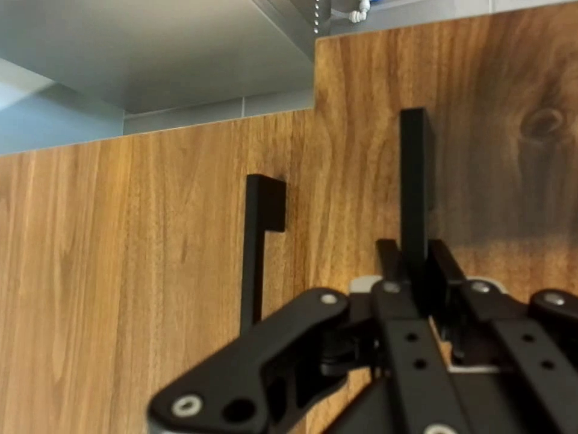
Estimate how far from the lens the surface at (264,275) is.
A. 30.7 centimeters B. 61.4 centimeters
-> A
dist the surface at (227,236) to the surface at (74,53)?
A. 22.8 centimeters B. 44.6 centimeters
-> B
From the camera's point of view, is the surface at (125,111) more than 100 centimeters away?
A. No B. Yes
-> A
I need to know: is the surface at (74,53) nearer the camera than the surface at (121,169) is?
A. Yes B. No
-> B
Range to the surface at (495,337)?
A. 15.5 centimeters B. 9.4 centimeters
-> B
